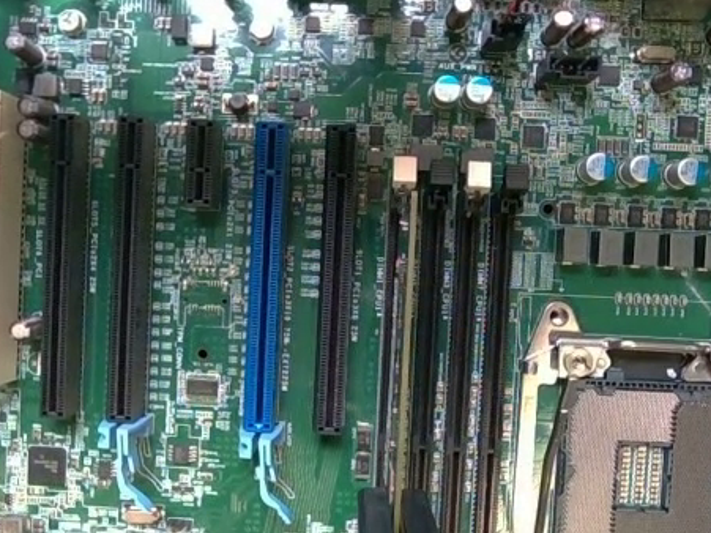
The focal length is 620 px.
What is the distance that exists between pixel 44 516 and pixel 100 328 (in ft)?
0.205

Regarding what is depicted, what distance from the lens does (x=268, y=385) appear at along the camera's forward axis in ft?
0.603

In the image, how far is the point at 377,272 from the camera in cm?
19.0

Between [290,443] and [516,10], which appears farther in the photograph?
[290,443]

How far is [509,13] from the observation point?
169 mm

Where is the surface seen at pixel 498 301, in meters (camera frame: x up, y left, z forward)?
(-0.011, -0.043, 0.189)

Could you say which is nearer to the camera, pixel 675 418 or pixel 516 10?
pixel 516 10

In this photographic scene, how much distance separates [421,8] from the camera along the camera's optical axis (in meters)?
0.190

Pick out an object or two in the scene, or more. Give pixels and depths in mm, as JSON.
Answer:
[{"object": "open processor socket", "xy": [653, 470], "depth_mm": 190}, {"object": "ram", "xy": [396, 358], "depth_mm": 190}]

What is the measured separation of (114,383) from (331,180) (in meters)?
0.090

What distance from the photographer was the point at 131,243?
7.30 inches

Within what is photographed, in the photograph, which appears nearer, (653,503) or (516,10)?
(516,10)

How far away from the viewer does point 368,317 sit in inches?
7.49

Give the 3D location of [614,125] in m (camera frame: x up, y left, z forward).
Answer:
(0.043, -0.079, 0.190)

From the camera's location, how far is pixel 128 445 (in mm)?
177

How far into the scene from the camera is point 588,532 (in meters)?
0.189

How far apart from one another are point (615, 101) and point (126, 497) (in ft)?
0.637

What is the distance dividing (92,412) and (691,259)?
0.188 metres
